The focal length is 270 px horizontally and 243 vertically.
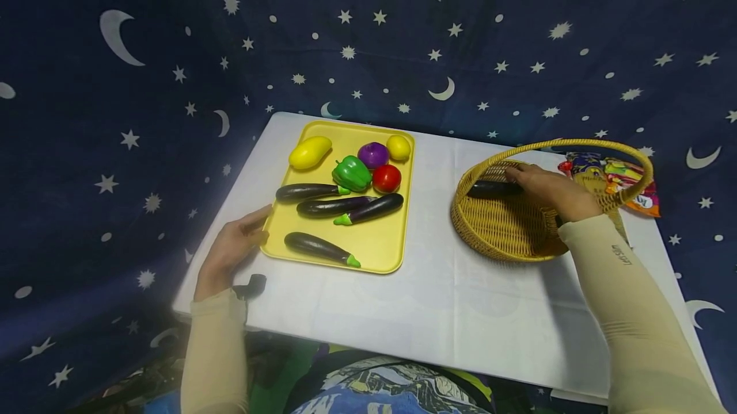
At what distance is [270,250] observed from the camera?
0.559 m

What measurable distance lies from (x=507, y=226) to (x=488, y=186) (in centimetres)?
10.8

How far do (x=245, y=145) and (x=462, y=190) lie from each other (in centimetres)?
53.2

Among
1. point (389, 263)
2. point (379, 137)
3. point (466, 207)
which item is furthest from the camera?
point (379, 137)

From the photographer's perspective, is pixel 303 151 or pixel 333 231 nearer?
pixel 333 231

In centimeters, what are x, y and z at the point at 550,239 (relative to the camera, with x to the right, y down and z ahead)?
(40.5, 7.8, 59.3)

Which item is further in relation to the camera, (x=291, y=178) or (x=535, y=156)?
(x=535, y=156)

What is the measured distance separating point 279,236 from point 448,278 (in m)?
0.365

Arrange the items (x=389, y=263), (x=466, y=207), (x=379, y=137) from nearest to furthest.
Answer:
(x=389, y=263) < (x=466, y=207) < (x=379, y=137)

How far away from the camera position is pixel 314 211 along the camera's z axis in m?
0.594

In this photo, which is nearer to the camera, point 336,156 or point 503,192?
point 503,192

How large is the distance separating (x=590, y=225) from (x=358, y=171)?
1.407 ft

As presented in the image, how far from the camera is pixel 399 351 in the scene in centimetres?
49.3

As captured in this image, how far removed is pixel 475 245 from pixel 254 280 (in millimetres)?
447

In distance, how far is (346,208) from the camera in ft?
1.962

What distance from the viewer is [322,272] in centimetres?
54.7

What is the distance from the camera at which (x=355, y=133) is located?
712 millimetres

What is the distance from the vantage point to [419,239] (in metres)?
0.588

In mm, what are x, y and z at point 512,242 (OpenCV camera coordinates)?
(320, 84, 586)

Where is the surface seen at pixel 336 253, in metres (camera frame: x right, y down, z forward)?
(-0.061, 0.104, 0.544)

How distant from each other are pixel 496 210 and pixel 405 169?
0.784 feet

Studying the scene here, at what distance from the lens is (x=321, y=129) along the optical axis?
2.393 feet

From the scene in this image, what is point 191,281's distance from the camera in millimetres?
549
